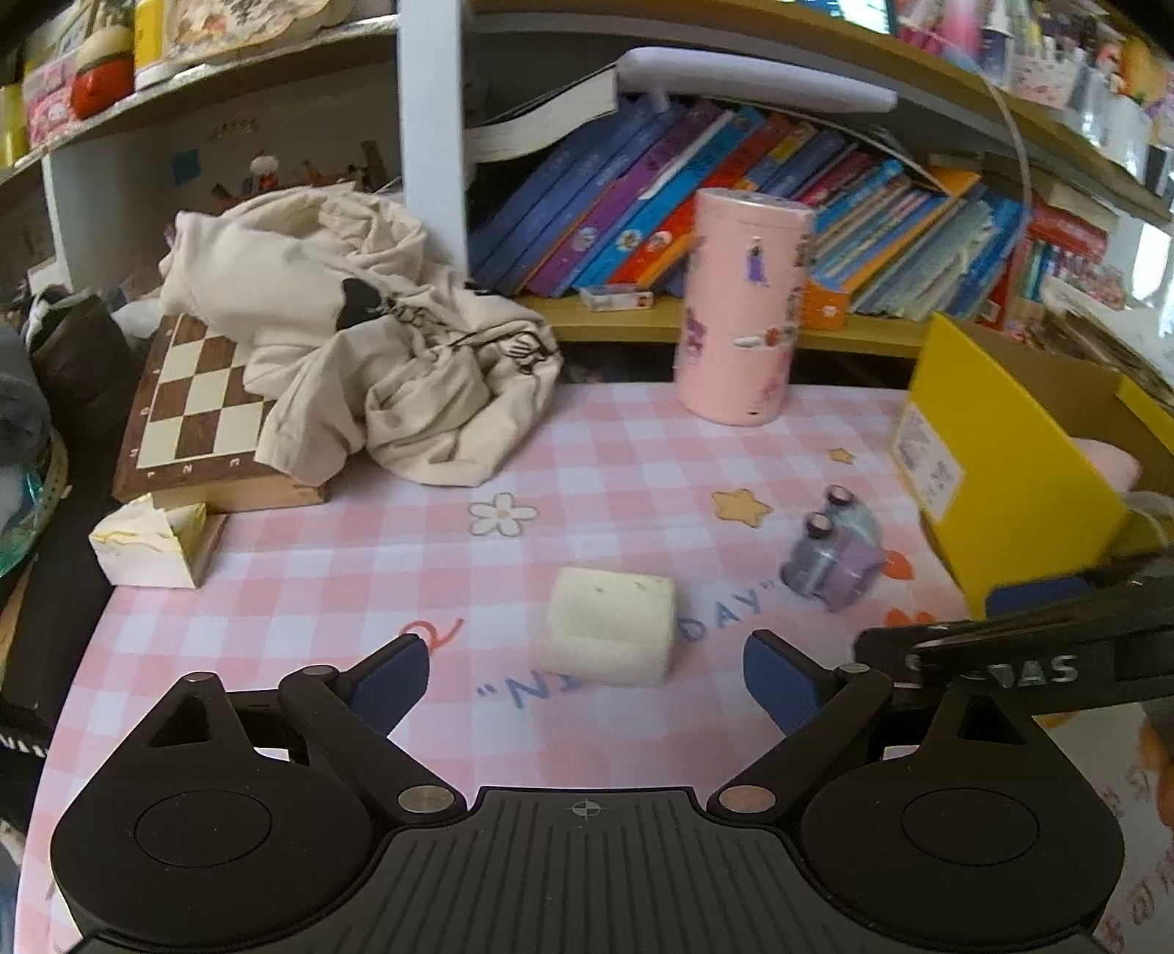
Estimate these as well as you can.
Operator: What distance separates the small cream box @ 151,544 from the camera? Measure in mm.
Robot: 233 mm
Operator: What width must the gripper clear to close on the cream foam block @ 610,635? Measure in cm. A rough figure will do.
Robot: 6 cm
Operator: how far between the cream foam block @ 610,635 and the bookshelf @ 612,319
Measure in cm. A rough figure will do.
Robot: 30 cm
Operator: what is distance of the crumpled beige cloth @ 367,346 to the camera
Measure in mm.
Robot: 288 mm
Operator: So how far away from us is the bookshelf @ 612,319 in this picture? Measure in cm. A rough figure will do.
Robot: 44 cm
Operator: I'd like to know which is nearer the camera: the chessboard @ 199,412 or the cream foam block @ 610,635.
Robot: the cream foam block
